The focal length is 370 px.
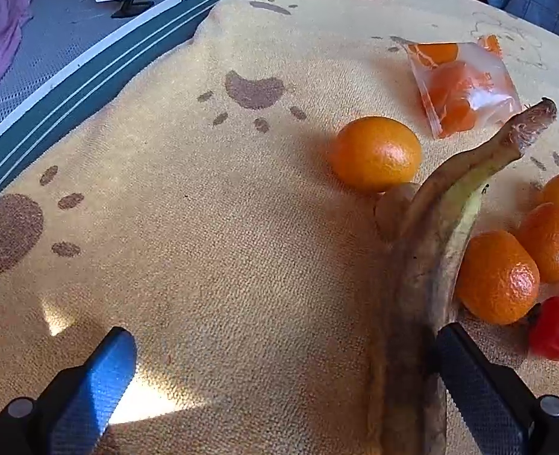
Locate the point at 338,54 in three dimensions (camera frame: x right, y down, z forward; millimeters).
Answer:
(45, -133, 261)

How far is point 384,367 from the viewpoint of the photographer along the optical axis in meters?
0.106

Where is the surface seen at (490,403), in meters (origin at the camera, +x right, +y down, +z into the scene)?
(0.050, 0.042, 0.071)

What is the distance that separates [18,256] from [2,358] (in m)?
0.050

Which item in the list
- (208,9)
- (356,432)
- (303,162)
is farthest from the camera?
(208,9)

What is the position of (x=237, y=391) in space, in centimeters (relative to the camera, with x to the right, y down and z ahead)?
(-1.6, 6.0, 12.6)

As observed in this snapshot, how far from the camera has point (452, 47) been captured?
201 mm

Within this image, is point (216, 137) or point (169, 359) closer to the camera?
point (169, 359)

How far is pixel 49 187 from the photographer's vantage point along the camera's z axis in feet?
0.551

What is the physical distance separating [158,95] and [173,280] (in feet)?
0.415

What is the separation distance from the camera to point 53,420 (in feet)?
0.203

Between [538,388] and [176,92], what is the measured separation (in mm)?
260

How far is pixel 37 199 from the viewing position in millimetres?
163

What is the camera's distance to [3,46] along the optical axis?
1.000 m

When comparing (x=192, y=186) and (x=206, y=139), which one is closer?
(x=192, y=186)

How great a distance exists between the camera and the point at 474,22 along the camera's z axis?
1.124 ft

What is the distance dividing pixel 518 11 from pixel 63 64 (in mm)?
1599

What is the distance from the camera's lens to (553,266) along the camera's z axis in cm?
14.1

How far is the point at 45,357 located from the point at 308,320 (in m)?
0.110

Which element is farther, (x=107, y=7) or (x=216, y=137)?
(x=107, y=7)

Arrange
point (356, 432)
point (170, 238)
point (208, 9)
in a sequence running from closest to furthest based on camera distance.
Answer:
1. point (356, 432)
2. point (170, 238)
3. point (208, 9)

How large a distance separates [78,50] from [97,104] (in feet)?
3.365

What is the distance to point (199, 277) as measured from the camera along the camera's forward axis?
153 millimetres
